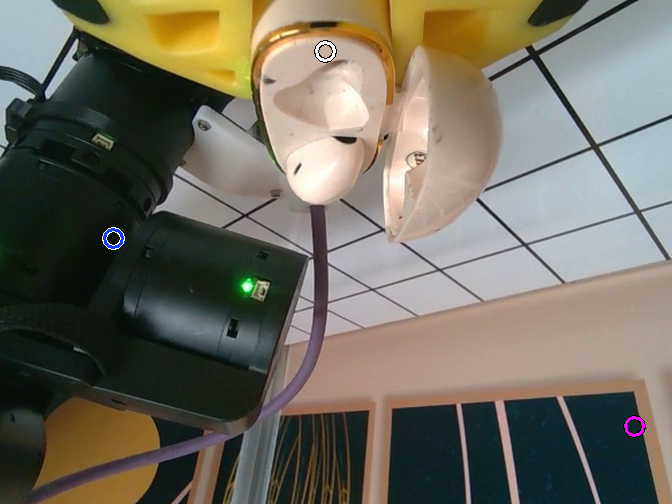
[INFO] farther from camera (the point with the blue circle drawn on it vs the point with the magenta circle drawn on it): the point with the magenta circle drawn on it
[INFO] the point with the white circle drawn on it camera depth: 0.063 m
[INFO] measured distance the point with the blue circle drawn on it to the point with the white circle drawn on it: 0.137 m
